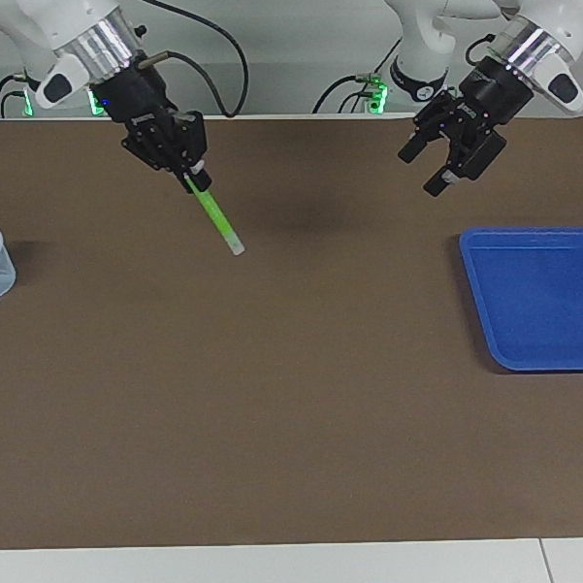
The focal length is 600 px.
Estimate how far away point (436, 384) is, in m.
0.92
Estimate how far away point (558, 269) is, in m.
1.04
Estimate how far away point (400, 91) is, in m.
1.35
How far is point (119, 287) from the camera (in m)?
1.01
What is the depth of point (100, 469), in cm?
83.8
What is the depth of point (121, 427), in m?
0.87
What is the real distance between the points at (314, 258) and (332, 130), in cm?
31.9
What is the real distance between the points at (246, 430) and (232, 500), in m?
0.10
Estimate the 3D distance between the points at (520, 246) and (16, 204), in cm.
91.8
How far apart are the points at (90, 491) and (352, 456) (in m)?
0.37
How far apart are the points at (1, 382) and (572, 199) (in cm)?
106.3
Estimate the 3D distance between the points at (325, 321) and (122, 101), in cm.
51.3
